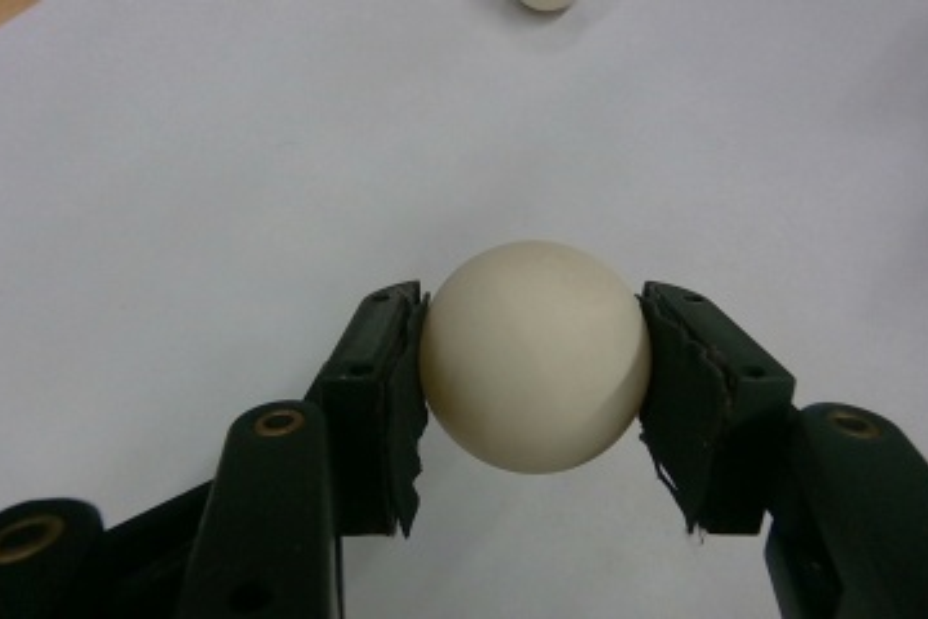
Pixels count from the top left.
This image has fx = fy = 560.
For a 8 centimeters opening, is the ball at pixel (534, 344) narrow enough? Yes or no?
Yes.
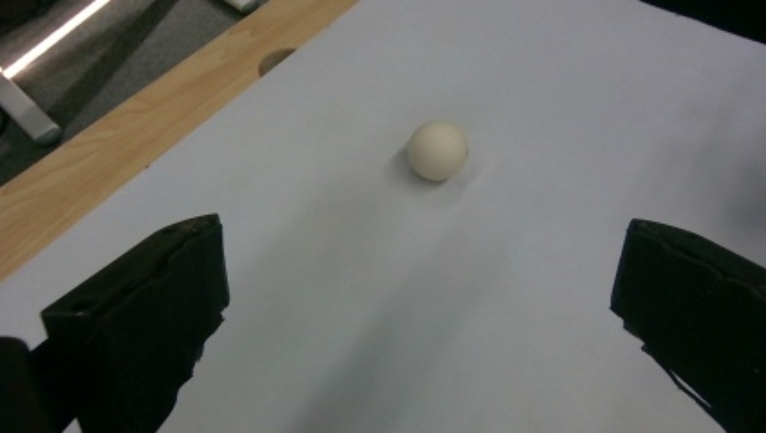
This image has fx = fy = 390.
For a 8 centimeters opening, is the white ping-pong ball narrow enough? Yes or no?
Yes.
